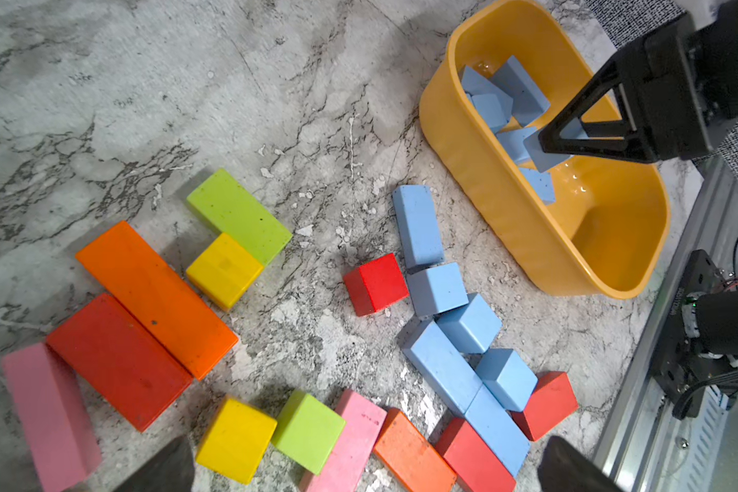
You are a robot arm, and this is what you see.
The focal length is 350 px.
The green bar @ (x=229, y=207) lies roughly 159 millimeters from the fingertips.
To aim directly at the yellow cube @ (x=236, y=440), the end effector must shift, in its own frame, down.
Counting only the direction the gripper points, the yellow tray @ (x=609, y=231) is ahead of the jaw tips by 255 millimeters.
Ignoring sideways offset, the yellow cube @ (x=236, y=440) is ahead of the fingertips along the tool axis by 53 millimeters.
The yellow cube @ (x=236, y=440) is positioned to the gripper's left.
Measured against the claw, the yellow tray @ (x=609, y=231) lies right.
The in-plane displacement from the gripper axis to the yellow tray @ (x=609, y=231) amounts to 245 millimeters right and 50 millimeters down.
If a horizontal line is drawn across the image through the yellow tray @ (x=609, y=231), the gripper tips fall below it.
